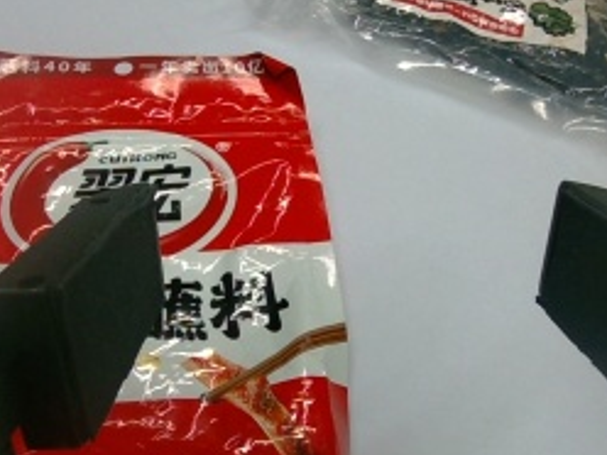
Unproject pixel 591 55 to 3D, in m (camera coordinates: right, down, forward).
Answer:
(0.162, -0.097, 0.294)

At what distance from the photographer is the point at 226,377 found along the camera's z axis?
6.60 inches

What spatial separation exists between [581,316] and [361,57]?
238 millimetres

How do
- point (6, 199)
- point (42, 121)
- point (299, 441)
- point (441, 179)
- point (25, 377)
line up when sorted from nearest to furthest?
point (25, 377) < point (299, 441) < point (6, 199) < point (42, 121) < point (441, 179)

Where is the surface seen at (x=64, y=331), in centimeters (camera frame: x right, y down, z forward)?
(-3.2, 1.4, 7.2)

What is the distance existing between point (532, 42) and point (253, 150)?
18.1cm

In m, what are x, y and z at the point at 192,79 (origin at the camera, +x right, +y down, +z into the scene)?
(-0.050, -0.066, 0.242)

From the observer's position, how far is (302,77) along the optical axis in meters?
0.285

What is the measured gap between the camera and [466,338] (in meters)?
0.199

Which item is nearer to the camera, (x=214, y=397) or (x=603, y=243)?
(x=603, y=243)

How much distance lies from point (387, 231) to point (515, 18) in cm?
17.5

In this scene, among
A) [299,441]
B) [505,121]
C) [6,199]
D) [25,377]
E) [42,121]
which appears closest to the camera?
[25,377]

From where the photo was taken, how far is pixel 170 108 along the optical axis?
9.16 inches

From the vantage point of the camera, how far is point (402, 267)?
0.707 feet

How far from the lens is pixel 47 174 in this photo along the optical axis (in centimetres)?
20.8

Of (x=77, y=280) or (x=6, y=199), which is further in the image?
(x=6, y=199)

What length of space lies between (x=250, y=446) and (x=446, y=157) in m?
0.171

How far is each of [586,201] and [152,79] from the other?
0.198 m

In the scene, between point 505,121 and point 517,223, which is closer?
point 517,223

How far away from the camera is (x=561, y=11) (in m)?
0.318

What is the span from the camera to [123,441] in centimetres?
14.6

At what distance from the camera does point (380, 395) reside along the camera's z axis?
0.180 metres

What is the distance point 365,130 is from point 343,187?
42 mm
